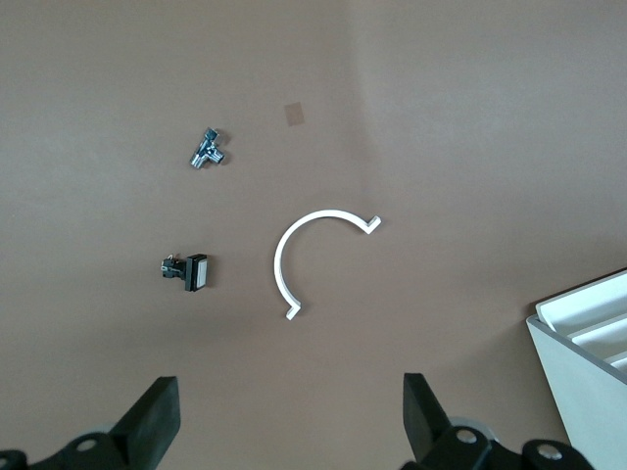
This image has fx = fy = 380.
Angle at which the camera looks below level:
82 degrees
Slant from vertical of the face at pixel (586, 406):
1 degree
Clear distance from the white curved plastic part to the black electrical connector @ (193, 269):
0.099 meters
